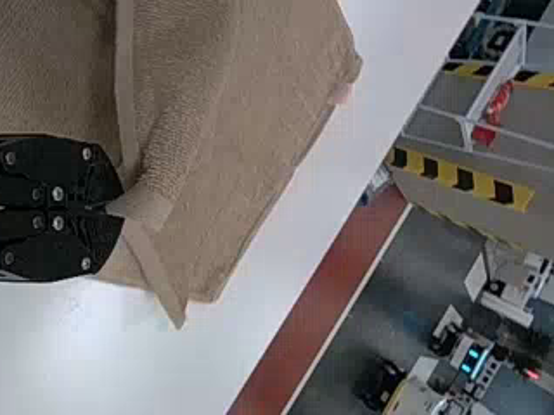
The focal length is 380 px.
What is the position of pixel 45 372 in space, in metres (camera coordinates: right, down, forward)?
(-0.197, 0.141, 0.305)

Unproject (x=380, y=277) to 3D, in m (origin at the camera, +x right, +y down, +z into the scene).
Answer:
(0.866, 0.594, 3.256)

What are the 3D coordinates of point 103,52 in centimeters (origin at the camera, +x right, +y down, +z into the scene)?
(-11.4, -10.2, 23.7)

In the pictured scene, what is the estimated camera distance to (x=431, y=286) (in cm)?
465.8

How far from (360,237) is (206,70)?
2.531m

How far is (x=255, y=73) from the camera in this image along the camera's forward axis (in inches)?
13.39

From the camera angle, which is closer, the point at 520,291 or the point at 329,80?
the point at 329,80

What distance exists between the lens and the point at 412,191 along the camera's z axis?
102.32 inches

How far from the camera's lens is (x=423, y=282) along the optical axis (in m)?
4.292

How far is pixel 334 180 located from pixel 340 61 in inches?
6.20

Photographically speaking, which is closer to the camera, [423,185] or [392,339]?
[423,185]

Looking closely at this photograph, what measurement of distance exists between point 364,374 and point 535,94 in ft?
10.451

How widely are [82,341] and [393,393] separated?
4.720 metres

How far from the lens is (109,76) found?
0.805ft

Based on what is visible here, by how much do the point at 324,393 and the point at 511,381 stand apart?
10612mm

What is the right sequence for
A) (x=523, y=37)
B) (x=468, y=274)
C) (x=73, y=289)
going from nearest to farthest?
(x=73, y=289) < (x=523, y=37) < (x=468, y=274)

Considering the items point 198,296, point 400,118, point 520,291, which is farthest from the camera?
point 520,291

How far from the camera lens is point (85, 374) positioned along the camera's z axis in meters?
0.336

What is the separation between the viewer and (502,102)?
1881mm

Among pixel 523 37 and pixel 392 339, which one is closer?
pixel 523 37

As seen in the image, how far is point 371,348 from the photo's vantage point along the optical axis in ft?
12.778

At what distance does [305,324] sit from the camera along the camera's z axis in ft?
8.607

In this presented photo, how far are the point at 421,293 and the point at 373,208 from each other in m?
2.281
